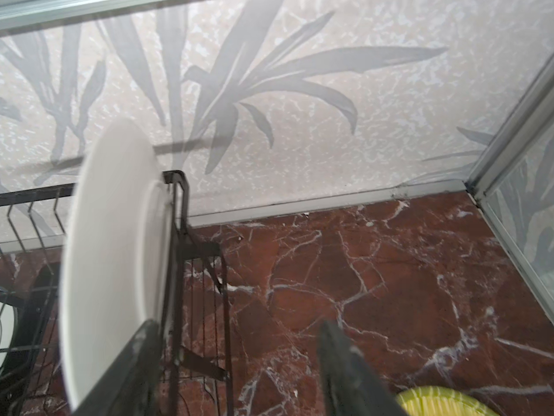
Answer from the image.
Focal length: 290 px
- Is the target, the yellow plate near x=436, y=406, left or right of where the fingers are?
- Right, I think.
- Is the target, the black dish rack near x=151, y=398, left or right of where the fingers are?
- Left, I think.
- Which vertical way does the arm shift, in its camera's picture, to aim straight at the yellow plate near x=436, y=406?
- Down.
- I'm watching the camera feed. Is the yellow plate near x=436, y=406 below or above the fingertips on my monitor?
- In the shot, the yellow plate near x=436, y=406 is below the fingertips.
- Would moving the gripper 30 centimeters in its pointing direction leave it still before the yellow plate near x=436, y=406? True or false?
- False.
